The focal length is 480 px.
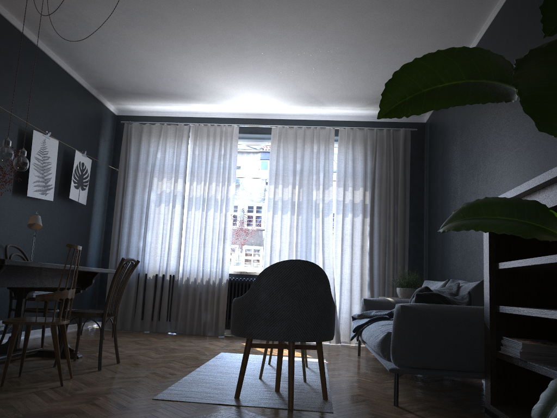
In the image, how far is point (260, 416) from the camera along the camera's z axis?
2438 mm

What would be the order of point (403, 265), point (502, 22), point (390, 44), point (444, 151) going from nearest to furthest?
point (502, 22) < point (390, 44) < point (444, 151) < point (403, 265)

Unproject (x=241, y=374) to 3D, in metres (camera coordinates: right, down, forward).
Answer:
(-0.21, 0.92, 2.81)

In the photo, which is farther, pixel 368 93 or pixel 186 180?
pixel 186 180

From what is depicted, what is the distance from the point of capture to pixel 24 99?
15.5ft

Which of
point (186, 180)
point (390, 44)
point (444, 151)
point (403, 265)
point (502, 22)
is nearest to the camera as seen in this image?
point (502, 22)

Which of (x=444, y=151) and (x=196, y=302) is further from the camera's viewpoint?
(x=196, y=302)

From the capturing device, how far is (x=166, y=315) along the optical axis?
20.3ft

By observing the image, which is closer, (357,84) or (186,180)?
(357,84)

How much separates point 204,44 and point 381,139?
268 cm

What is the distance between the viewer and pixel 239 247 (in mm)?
6457

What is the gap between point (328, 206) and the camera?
620 centimetres

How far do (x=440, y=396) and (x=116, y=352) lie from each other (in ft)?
7.87

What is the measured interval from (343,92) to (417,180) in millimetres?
1579

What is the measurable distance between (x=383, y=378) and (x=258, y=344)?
1.35 metres

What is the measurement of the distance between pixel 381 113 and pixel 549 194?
1.37m

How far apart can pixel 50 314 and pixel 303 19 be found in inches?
161

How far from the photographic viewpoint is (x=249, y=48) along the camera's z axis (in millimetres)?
4833

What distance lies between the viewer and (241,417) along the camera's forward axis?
240 cm

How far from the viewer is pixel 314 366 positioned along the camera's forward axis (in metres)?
4.09

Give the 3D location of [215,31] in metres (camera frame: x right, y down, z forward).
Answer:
(-0.60, -1.74, 4.54)

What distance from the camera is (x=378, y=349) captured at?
125 inches

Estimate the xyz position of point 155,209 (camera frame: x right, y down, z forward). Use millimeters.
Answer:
(-1637, -99, 6407)
